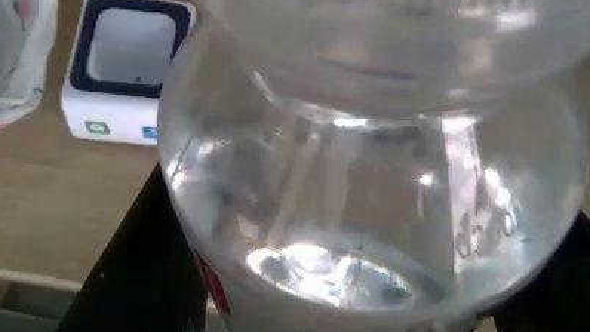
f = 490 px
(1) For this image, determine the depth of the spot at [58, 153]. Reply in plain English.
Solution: Somewhere near 16.4 inches.
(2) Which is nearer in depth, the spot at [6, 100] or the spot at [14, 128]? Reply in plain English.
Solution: The spot at [6, 100] is in front.
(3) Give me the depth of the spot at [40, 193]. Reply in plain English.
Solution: Maybe 15.7 inches.
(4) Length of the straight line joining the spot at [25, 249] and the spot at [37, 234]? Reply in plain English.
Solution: About 0.5 inches.
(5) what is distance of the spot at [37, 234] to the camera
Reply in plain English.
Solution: Roughly 15.1 inches from the viewpoint.
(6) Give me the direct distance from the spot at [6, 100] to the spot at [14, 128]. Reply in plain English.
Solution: Approximately 3.6 inches.
